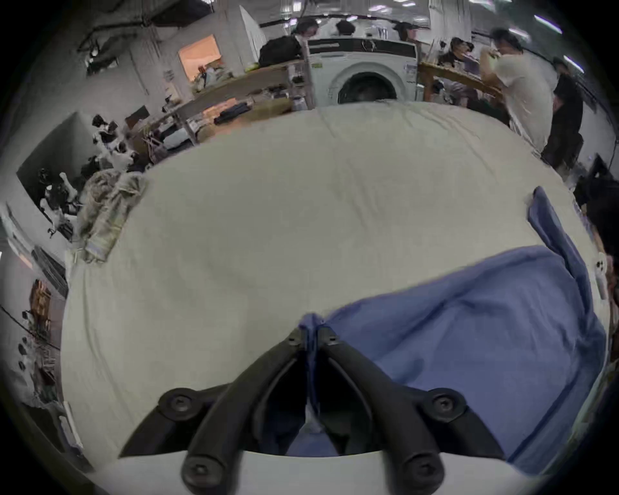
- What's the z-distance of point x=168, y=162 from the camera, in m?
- 0.466 meters
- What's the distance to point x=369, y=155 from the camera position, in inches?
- 10.4 inches
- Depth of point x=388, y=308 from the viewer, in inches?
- 5.1 inches
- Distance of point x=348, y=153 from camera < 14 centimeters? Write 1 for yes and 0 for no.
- 0
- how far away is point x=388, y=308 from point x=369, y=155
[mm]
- 240 millimeters
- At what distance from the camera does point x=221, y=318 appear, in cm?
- 15.7 centimeters
